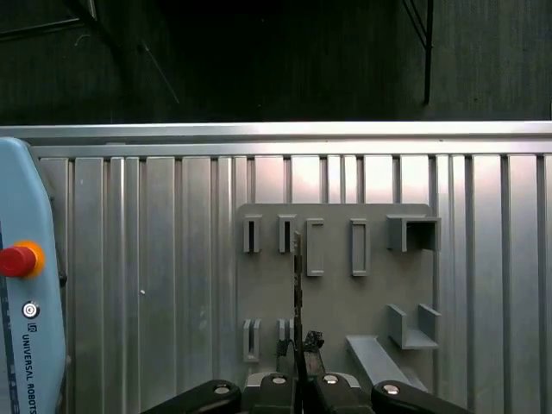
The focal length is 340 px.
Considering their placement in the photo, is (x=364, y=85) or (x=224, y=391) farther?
(x=364, y=85)

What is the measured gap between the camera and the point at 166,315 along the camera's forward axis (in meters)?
0.369

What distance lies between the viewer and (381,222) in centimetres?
36.2

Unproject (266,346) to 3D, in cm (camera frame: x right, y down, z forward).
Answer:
(-0.8, 14.3, 36.2)

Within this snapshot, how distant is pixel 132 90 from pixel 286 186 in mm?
1041

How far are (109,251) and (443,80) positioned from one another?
48.06 inches

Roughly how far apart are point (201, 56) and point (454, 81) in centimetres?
88.2

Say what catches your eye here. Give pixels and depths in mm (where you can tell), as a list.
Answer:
- ram (297,285)
- grey holder plate (335,301): 361 mm

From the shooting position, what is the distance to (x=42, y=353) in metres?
0.331

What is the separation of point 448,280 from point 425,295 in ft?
0.104

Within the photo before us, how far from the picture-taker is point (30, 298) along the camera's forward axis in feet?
1.084

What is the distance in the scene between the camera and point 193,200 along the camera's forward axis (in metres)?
0.370

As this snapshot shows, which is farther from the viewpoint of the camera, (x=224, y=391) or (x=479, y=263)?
(x=479, y=263)

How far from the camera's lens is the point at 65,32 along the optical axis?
3.900 feet

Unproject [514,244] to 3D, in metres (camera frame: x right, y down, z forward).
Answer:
(0.260, 0.036, 0.367)

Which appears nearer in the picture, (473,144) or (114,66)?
(473,144)

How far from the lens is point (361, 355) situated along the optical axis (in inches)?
12.49

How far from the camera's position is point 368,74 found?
1.171 meters
